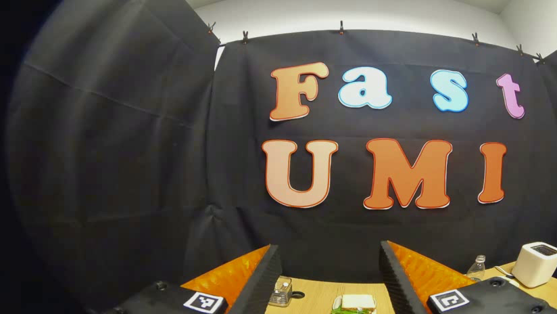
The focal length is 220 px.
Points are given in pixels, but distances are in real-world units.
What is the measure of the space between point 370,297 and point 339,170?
56.3cm

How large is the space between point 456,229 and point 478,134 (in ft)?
1.517

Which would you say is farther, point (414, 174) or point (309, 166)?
point (309, 166)

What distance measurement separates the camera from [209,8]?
2.377 metres

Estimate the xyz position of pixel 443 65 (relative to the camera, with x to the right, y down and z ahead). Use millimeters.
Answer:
(752, -497, 705)

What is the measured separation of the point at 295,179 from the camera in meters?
0.880

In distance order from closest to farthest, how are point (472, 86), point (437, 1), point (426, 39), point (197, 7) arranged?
point (472, 86)
point (426, 39)
point (437, 1)
point (197, 7)

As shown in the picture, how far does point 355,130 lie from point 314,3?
6.538 feet

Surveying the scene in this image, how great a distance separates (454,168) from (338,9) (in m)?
2.035

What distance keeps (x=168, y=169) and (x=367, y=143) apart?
772 mm

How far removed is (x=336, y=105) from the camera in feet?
2.824

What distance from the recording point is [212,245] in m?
0.868

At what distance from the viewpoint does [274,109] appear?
0.968 m

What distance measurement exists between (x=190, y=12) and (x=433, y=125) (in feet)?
4.450

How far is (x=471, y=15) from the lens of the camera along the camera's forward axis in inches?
44.42

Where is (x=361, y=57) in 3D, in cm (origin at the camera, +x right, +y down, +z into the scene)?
(37.6, -54.2, 86.9)

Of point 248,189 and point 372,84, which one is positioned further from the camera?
point 248,189

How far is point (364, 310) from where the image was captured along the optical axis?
461 mm

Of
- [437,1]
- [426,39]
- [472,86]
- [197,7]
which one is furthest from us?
[197,7]

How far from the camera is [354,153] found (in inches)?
31.48

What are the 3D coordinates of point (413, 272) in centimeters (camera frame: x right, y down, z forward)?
(7.0, 7.6, 8.7)

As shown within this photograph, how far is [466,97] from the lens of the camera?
63.7 cm

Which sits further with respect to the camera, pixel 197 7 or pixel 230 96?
pixel 197 7
